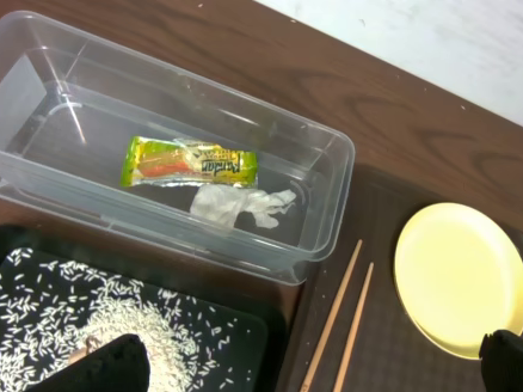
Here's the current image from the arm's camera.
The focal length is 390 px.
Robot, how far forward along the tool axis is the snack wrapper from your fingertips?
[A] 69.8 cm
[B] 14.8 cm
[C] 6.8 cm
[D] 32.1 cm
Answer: D
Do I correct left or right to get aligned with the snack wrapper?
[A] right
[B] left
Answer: B
